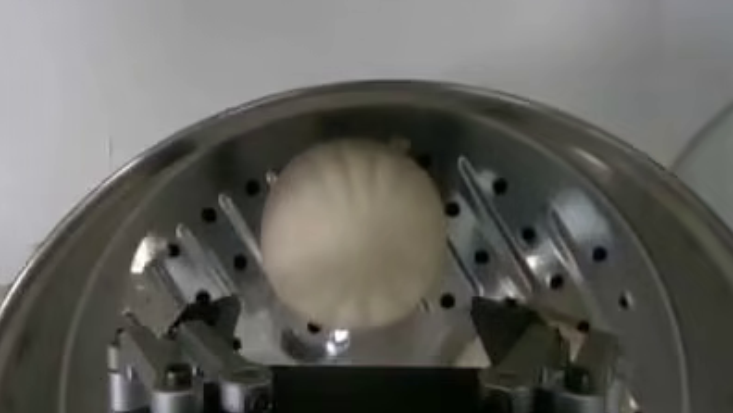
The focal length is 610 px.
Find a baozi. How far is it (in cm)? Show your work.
Location: (354, 230)
Edges: (352, 139), (352, 330)
Size in the image = 330 − 139 = 191 px
Physical size ≈ 7.4 cm
Distance = focal length × physical size / size in the image = 610 × 7.4 / 191 = 23.6 cm
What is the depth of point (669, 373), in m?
0.266
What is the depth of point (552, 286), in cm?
27.0
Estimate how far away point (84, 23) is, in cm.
40.1
